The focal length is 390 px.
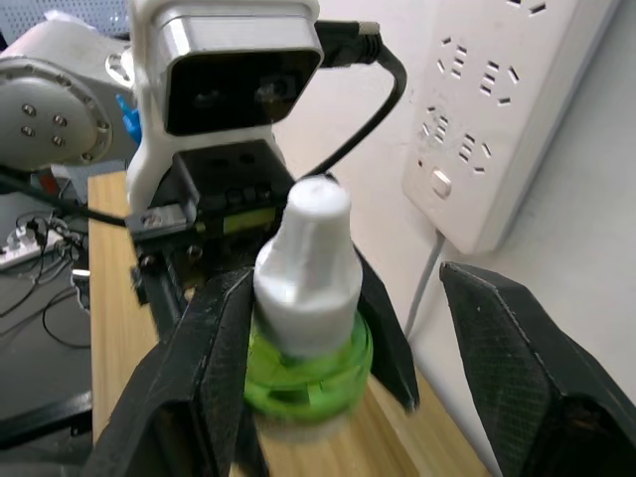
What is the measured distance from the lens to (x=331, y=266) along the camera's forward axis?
8.6 centimetres

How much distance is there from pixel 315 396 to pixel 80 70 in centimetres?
17.6

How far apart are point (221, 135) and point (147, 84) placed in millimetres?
30

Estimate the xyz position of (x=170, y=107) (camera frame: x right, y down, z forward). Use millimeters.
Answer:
(-43, -37, 112)

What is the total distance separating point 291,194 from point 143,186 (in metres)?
0.089

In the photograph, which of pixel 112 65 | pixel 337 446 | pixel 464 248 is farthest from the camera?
pixel 337 446

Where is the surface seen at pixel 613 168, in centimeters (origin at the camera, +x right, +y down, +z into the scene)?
(14.5, -3.3, 18.9)

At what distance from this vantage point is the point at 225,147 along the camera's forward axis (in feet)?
0.476

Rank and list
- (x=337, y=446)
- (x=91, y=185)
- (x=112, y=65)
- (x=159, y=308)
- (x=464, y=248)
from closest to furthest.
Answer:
(x=159, y=308), (x=112, y=65), (x=464, y=248), (x=337, y=446), (x=91, y=185)

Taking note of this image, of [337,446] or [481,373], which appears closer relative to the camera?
[481,373]

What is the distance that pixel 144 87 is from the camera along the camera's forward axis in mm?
119

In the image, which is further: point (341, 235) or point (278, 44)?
point (278, 44)

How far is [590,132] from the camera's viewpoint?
0.196m

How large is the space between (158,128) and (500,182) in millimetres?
180

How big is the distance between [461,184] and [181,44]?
198 mm

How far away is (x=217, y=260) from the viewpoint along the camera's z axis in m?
0.148

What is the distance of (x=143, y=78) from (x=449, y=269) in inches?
4.11

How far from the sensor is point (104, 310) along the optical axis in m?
0.430

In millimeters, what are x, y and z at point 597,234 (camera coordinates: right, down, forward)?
(149, -1, 205)

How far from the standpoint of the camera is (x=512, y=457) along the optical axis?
0.071 meters

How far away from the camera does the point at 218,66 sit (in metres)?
0.102

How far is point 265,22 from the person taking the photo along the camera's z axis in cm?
10.4

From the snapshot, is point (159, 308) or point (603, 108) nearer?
point (159, 308)
